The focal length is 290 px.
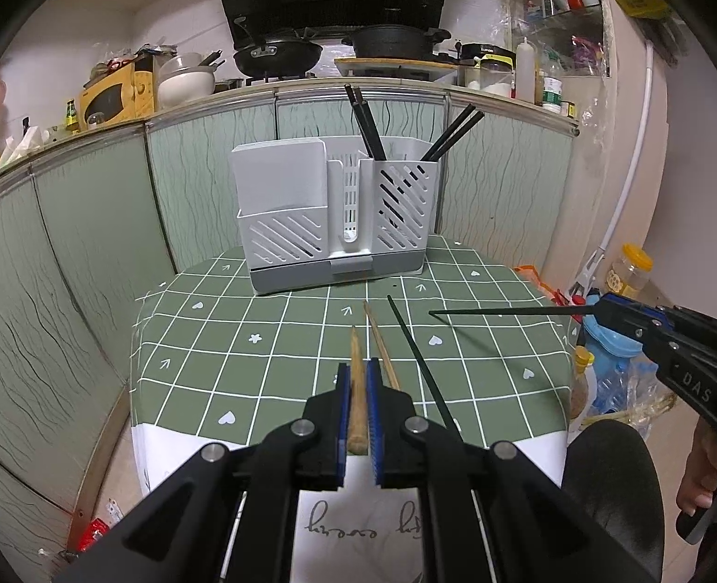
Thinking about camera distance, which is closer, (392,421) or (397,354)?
(392,421)

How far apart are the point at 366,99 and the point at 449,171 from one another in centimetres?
29.3

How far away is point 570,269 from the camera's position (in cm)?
73.4

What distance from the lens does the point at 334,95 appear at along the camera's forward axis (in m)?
0.61

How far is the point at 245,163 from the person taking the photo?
28.2 cm

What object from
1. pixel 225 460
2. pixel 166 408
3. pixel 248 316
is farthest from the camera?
pixel 248 316

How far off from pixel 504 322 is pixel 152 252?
3.239 feet

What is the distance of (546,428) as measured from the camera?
200 mm

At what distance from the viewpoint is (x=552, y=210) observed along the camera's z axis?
0.75m

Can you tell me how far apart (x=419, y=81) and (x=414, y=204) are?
0.50 meters

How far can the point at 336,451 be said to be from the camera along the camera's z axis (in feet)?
0.23

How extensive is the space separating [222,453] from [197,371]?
0.23 m

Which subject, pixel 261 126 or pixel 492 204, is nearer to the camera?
pixel 261 126

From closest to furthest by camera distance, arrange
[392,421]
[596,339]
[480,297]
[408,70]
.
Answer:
[392,421]
[480,297]
[596,339]
[408,70]

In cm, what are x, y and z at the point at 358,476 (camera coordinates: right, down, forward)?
(0.1, 13.5, 17.9)

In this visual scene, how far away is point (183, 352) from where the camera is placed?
267 mm

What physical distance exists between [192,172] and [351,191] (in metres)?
0.67

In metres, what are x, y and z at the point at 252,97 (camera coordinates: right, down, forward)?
(-0.278, -0.521, 0.599)

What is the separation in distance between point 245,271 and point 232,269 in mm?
24

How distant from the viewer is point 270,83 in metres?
0.58

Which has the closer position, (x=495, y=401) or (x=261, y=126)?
(x=495, y=401)

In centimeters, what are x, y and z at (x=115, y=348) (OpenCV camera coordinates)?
(-68.9, 15.2, 58.3)

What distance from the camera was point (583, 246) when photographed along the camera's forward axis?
2.192 feet
